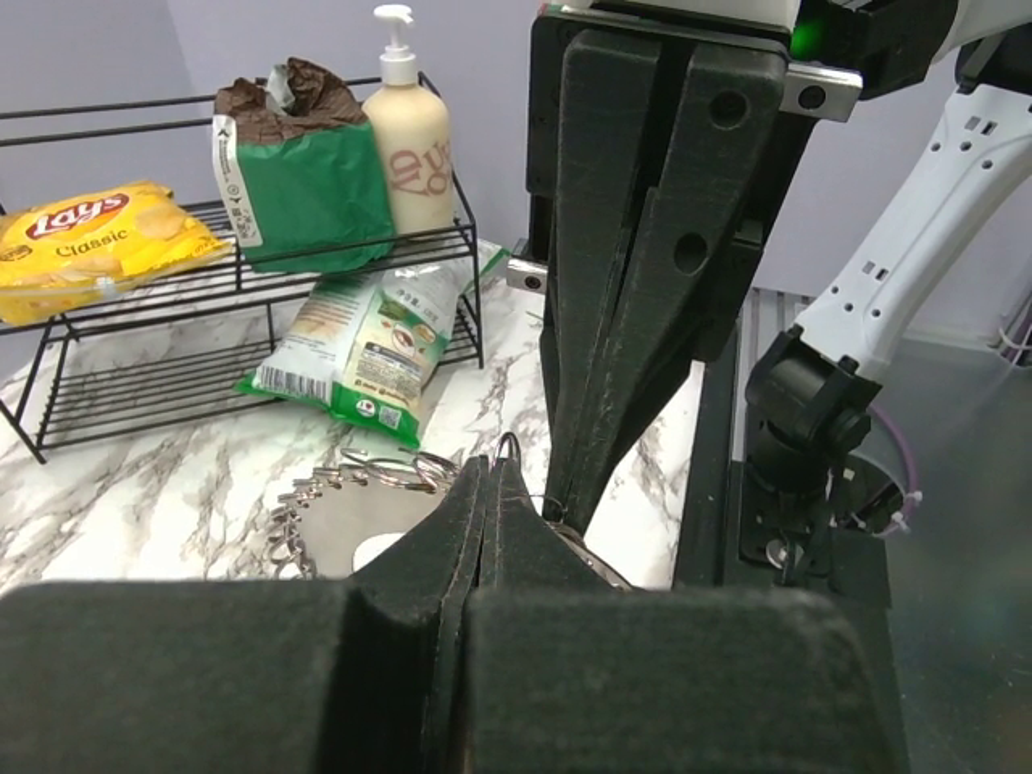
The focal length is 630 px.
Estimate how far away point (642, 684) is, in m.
0.030
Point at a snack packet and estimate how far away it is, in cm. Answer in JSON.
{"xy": [76, 250], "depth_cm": 51.1}
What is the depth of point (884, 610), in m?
0.472
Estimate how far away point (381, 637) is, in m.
0.043
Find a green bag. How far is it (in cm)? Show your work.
Position in the image: (299, 173)
Endpoints: (280, 101), (324, 271)
Size in pixels = sqrt((324 - 280)**2 + (271 - 101)**2) = 176 px
Real size ~ 13.8 cm
Distance from the camera = focal length * real size / size in pixels = 630 * 13.8 / 176 = 49.4 cm
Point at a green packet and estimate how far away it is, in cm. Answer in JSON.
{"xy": [360, 353], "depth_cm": 57.3}
